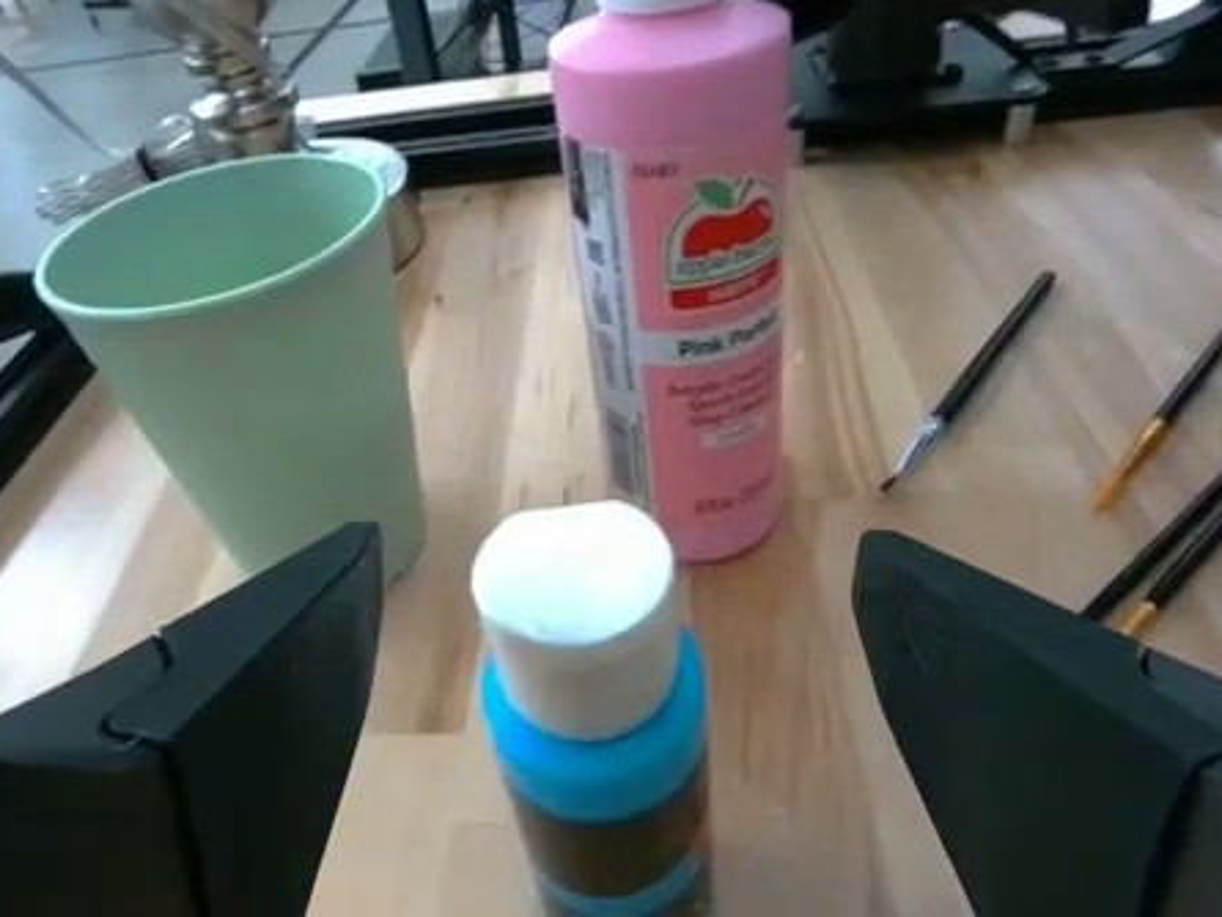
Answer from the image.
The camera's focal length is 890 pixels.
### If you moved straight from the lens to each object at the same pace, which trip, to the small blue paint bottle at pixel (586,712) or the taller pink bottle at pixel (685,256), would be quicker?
the small blue paint bottle

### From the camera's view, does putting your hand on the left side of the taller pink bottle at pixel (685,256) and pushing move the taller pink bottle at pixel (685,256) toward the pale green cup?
no

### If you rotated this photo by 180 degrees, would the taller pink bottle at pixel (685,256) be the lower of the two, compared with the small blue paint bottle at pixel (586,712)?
yes

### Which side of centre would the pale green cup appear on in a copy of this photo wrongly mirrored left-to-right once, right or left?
right

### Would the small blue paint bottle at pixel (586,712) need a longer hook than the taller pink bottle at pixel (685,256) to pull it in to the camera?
no

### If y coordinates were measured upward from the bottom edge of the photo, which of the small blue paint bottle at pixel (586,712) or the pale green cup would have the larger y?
the pale green cup

